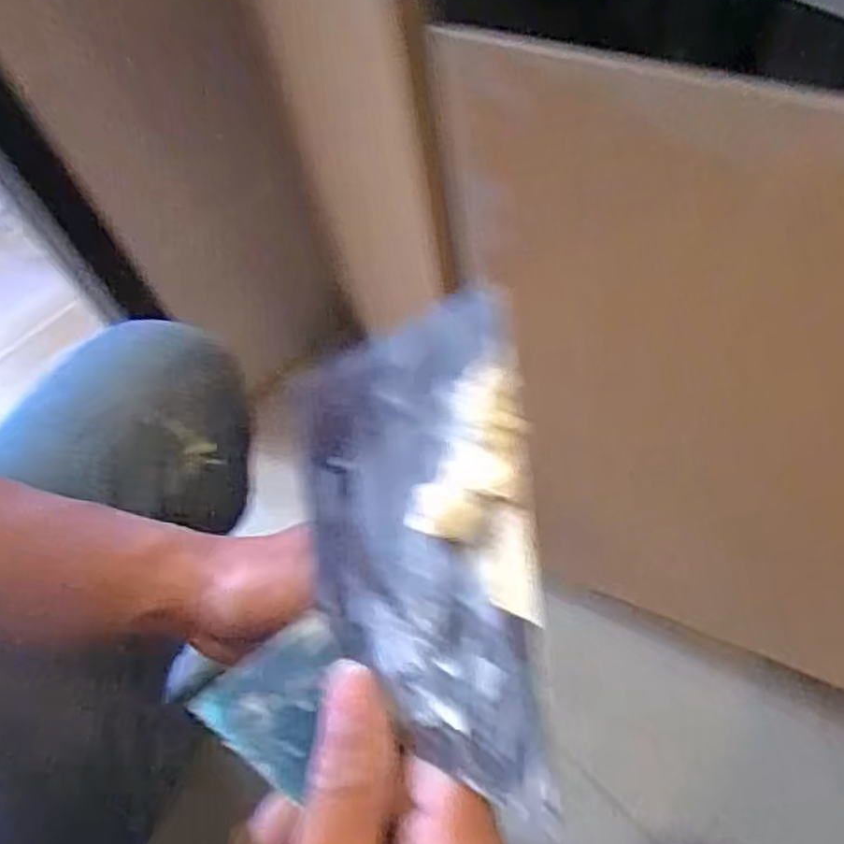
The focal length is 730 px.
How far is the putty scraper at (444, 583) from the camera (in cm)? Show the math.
Edges: (470, 290), (525, 814)
Real size ~ 16.2 cm
Size in the image = sqrt((525 - 470)**2 + (814 - 290)**2) = 527 px
Distance = focal length * real size / size in the image = 730 * 16.2 / 527 = 22.4 cm
